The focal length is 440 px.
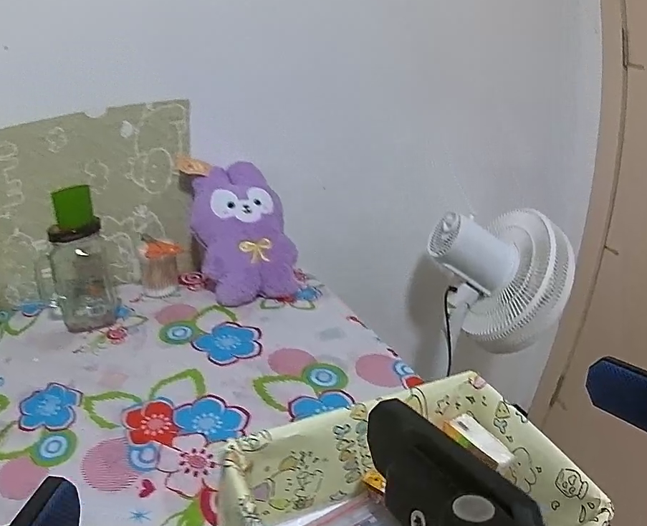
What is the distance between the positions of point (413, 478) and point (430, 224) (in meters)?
0.87

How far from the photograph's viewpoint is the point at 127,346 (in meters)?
0.49

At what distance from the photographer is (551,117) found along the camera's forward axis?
96.9 centimetres

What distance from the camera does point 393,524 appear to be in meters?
0.26

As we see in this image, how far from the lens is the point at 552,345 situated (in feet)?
4.14

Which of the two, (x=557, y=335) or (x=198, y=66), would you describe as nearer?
(x=198, y=66)

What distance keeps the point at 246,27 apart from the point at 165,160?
0.25m

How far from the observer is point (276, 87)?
26.58 inches

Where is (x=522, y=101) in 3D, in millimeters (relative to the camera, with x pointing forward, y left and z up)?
(912, -469, 394)

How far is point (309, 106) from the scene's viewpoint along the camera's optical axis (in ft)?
2.33

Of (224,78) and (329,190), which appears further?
(329,190)

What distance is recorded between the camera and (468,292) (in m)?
0.80

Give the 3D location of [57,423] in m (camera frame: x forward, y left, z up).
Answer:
(0.351, 0.257, -0.148)

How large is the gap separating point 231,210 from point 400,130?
0.38 metres

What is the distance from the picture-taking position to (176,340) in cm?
50.6

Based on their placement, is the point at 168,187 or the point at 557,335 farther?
the point at 557,335

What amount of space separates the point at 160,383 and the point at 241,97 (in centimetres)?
45.3
